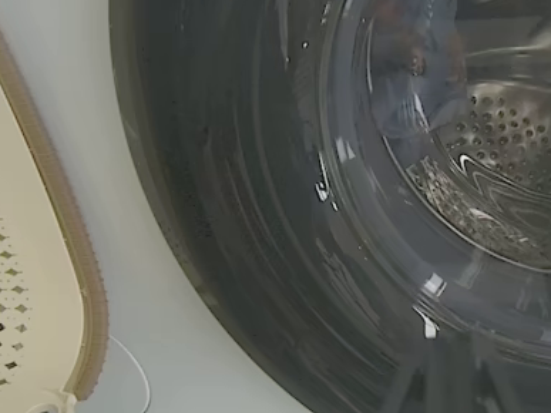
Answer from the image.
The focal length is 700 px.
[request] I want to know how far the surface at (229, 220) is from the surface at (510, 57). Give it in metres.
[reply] 0.169 m
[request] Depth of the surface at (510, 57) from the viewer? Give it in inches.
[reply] 13.1 in
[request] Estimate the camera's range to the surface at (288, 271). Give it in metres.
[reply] 0.386 m
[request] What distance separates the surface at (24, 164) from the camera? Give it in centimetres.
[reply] 44.4 cm
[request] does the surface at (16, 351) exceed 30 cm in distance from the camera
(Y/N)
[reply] Y
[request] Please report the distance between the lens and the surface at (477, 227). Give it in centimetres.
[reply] 37.4 cm
